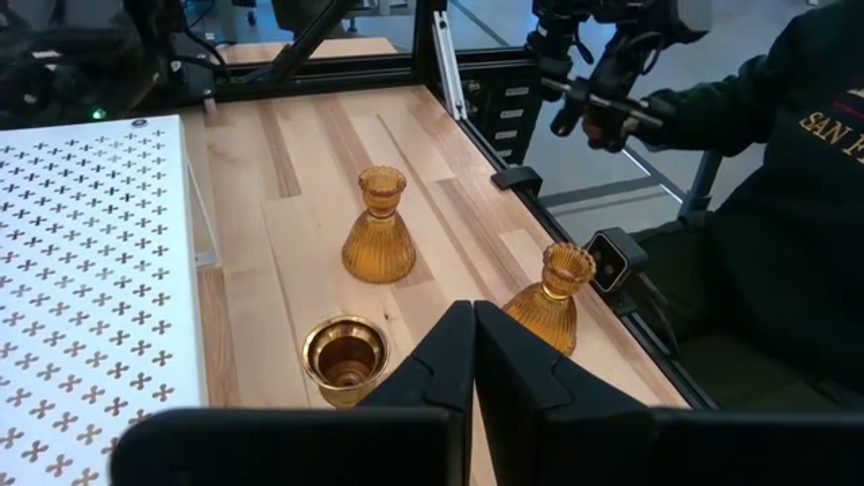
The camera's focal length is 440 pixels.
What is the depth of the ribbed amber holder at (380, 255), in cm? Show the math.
True size ≈ 11.3 cm
Edge pixels: (378, 166), (378, 282)
Size in the image = 282 - 166 = 116 px
Depth = focal length × true size / size in the image = 440 × 11.3 / 116 = 42.9 cm
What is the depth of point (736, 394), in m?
0.61
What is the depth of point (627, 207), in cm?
216.4
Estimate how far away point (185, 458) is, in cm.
3.6
